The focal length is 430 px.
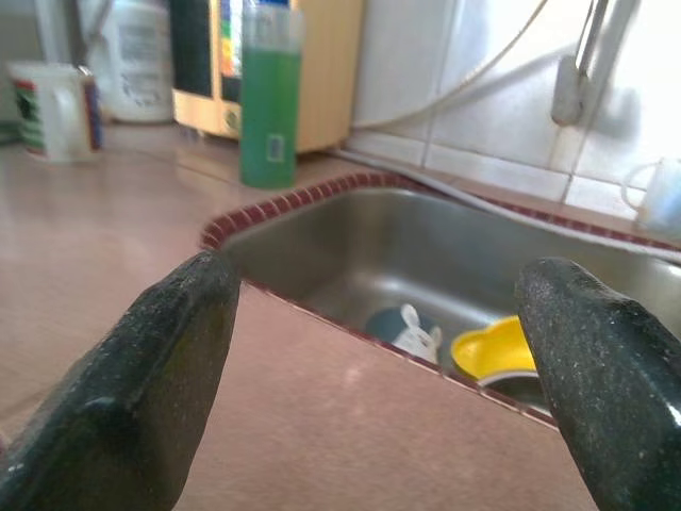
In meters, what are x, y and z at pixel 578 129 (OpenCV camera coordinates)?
(0.287, -0.144, 0.513)

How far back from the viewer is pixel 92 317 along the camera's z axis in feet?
0.75

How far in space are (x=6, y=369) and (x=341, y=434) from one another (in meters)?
0.15

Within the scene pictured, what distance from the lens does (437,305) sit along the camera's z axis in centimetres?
56.3

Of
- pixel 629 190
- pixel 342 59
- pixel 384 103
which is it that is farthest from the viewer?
pixel 384 103

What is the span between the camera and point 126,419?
2.13 inches

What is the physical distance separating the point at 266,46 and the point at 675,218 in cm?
44.4

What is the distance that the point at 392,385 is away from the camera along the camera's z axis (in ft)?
0.67

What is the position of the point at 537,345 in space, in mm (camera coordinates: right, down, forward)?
(43, 21, 92)

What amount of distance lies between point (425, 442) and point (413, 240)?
0.40 metres

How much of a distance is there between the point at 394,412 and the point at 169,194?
0.32 meters

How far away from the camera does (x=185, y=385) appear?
69 millimetres

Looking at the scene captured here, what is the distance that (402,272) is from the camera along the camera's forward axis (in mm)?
580

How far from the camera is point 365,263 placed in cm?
57.5

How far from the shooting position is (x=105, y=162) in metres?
0.48

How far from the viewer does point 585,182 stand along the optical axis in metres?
0.53

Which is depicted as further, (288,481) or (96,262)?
(96,262)

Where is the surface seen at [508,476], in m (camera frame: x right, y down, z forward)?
(0.065, 0.088, 0.163)

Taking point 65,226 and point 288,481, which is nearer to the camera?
point 288,481

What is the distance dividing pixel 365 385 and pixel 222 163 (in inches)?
15.66

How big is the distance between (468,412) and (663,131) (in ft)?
1.50

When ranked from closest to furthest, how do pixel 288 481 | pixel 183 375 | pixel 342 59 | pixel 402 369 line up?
pixel 183 375, pixel 288 481, pixel 402 369, pixel 342 59
